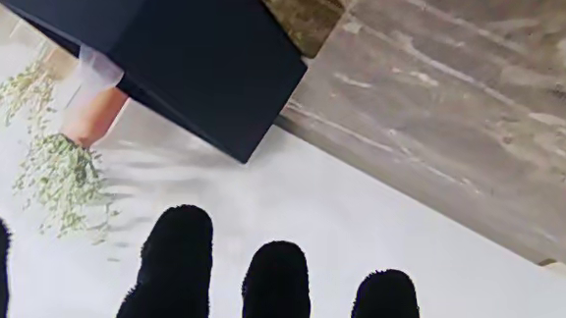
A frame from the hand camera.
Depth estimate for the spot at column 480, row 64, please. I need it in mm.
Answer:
226mm.
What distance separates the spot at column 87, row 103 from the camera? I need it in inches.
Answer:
28.3in.
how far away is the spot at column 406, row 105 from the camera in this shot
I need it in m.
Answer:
0.320m.
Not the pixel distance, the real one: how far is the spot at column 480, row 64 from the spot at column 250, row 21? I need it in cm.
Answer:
12.2cm.
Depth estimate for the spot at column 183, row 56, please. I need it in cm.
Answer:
26.6cm.
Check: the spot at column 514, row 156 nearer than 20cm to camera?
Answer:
No.
